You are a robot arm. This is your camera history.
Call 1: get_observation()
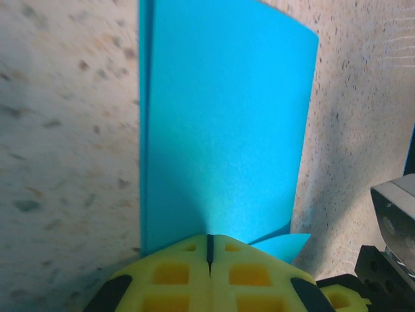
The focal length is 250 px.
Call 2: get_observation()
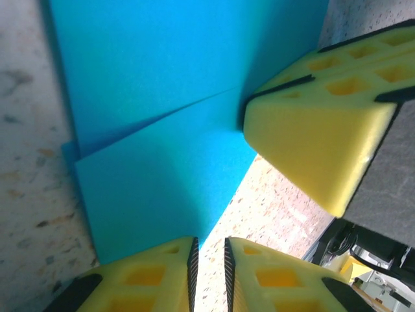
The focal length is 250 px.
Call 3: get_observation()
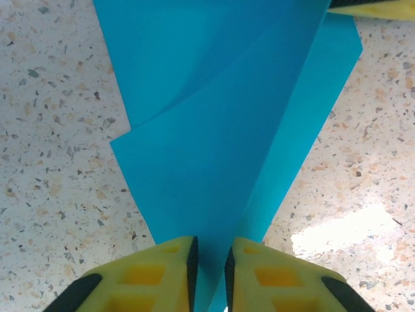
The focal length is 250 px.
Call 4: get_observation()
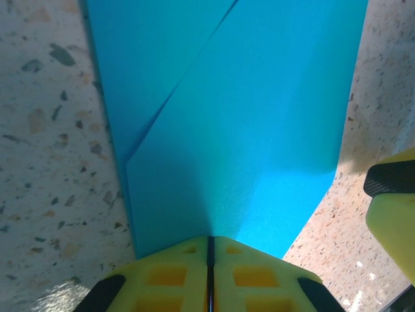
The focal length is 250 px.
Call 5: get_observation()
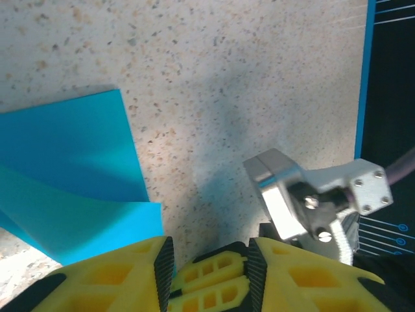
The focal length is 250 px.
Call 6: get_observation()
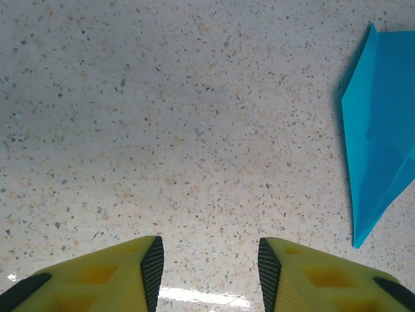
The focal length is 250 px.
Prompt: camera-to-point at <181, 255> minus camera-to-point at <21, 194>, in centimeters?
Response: Roughly 2.8 cm.

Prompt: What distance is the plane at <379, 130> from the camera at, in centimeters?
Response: Roughly 23.5 cm.

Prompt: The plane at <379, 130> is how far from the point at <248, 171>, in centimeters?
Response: Roughly 13.8 cm.

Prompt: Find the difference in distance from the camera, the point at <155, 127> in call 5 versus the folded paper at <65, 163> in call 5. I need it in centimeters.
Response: Roughly 3.3 cm.

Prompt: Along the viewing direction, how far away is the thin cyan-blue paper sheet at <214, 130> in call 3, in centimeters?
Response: Roughly 10.0 cm.

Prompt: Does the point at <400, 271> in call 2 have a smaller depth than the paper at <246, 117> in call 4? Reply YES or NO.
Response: NO.

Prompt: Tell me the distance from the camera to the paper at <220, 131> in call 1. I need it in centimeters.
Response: Roughly 8.4 cm.

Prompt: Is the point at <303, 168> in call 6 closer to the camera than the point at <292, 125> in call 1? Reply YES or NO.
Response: NO.

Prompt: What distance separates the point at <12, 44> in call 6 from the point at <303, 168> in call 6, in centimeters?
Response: Roughly 23.1 cm.

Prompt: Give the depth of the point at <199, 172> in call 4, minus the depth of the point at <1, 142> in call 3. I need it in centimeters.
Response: -2.8 cm.

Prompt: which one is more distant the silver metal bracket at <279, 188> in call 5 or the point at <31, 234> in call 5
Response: The silver metal bracket at <279, 188> in call 5.

